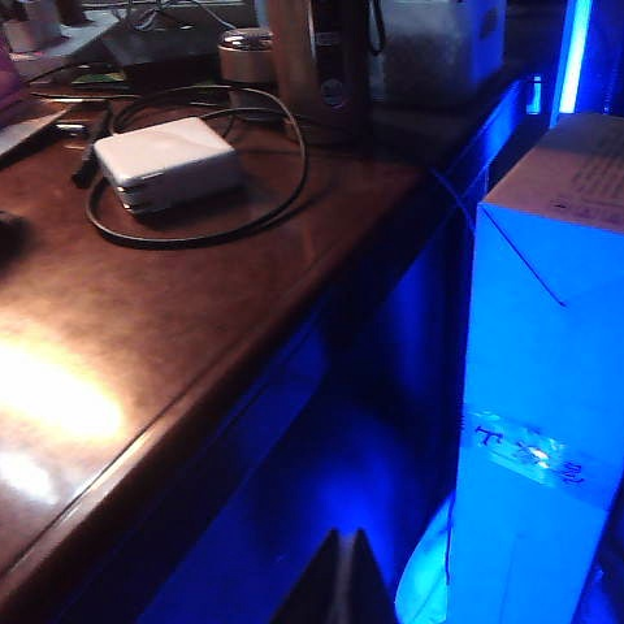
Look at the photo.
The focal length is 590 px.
I need to move sideways to line up with the white charger @ x=168, y=161, and the move is 15.2 cm left.
The lateral shift required before the jaws line up with the cardboard box @ x=570, y=378 is 10.8 cm right.
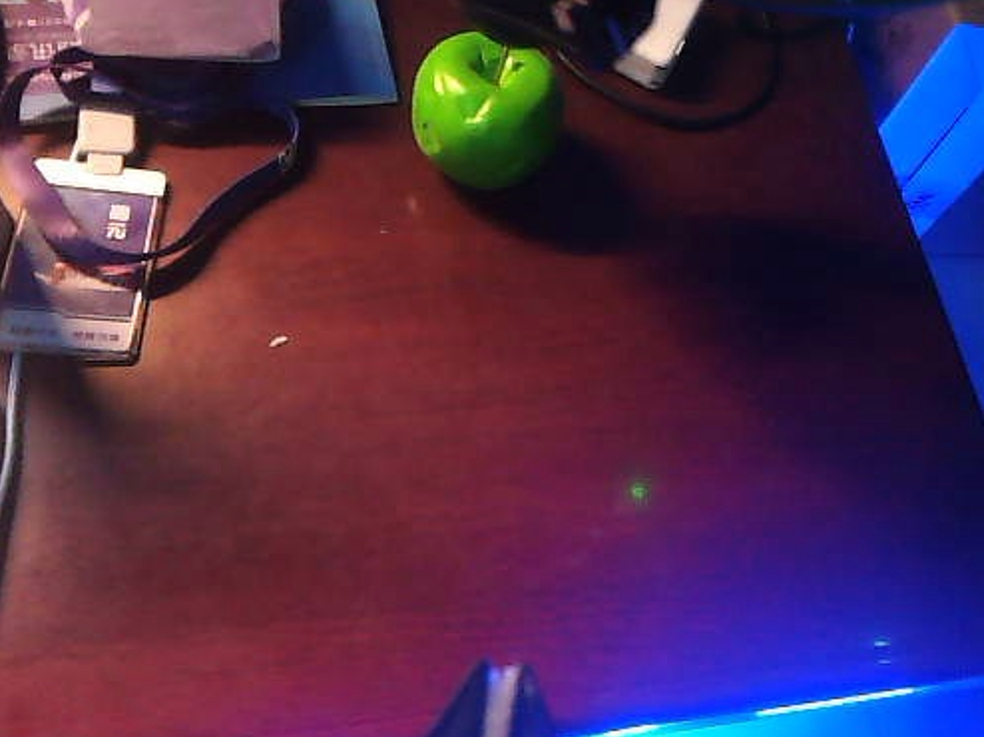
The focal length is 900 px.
I need to move sideways to line up with the blue-lanyard ID badge @ x=80, y=253, and the move is 23.3 cm left.
The lateral shift required before the jaws line up with the apple @ x=487, y=106 is 4.5 cm left.
